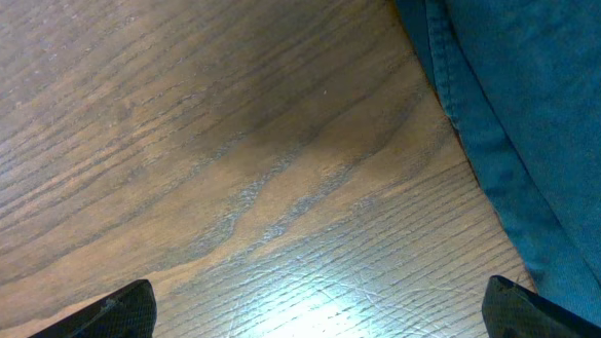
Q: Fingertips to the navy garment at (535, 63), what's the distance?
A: 14.9 cm
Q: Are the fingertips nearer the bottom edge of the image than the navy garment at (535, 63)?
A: yes
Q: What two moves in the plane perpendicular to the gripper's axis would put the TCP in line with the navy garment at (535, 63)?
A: 10.1 cm right, 5.8 cm up
